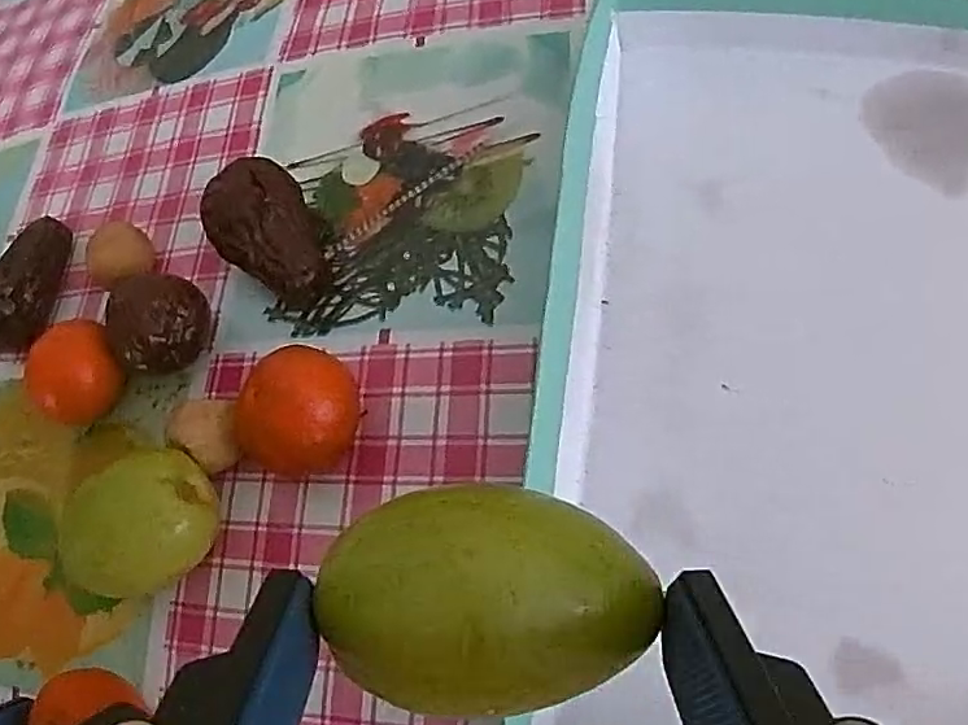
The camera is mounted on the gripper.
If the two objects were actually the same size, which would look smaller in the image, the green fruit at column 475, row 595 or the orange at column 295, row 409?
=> the orange
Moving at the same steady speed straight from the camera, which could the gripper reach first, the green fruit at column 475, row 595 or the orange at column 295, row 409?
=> the green fruit
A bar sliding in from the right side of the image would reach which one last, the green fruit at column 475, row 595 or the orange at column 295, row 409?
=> the orange
